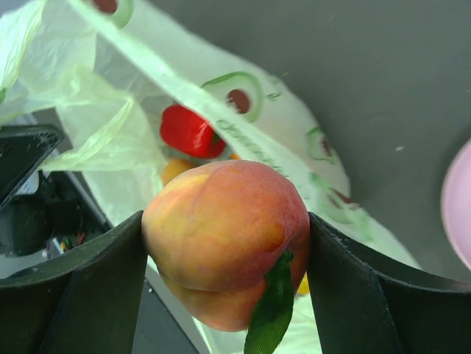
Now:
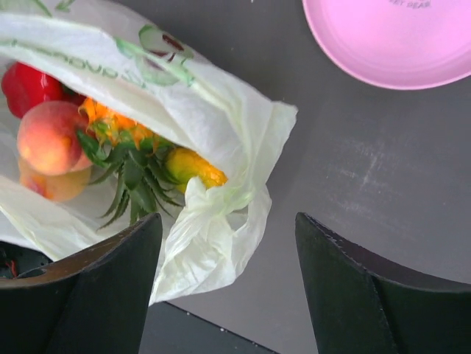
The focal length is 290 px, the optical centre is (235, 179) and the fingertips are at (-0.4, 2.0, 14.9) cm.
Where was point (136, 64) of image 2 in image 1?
[316, 196]
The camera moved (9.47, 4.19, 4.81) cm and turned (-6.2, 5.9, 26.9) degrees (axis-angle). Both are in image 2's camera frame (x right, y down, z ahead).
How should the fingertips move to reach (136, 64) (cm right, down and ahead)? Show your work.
Same point in image 1: (316, 196)
Lens distortion: small
Corrected for the turn = (316, 196) rotated by (6.2, -5.9, -26.9) degrees = (278, 135)
Parallax in x = 278 - 136 = 142 px
Pixels from centre = 278 - 235 = 43 px
Depth = (focal length × move right - pixels from centre × move ahead) / parallax = (290 × 9.47 - 43 × 4.81) / 142 = (2746.3 - 206.83) / 142 = 2539.47 / 142 = 17.9 cm
Right of the camera = (x - centre x) × depth / focal length = (136 - 235) × 17.9 / 290 = -6.1 cm
Down from the camera = (y - centre y) × depth / focal length = (64 - 179) × 17.9 / 290 = -7.1 cm
From the fingertips = (right, down, depth) - fingertips = (-6.1, -7.1, 17.9) - (-0.4, 2.0, 14.9) = (-5.7, -9.1, 3.0) cm
Is that point where the fingertips would close? no
